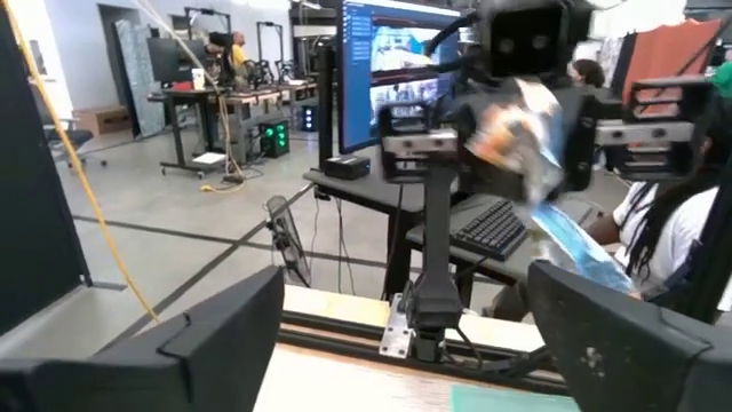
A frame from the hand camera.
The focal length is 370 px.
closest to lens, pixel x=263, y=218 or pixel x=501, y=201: Pixel x=501, y=201.
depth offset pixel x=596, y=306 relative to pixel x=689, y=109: -5.0 in.
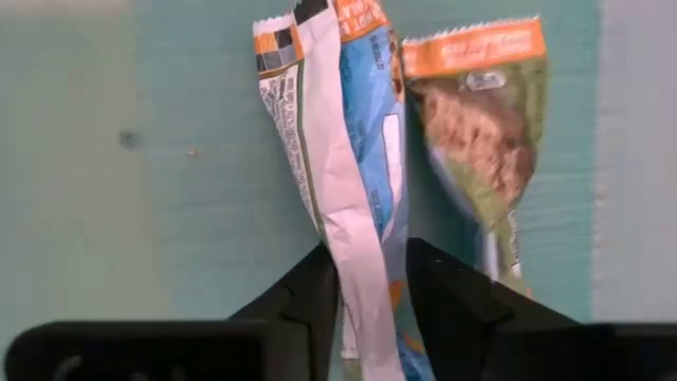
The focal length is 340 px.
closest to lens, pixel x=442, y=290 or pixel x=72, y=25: Pixel x=442, y=290.
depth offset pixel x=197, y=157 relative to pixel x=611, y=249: -0.9 in.
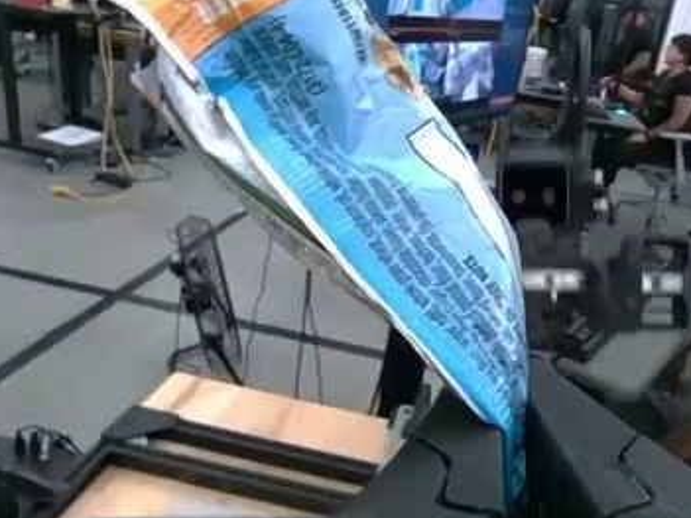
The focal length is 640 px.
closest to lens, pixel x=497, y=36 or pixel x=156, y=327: Pixel x=497, y=36.
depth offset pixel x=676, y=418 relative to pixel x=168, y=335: -48.6 in.
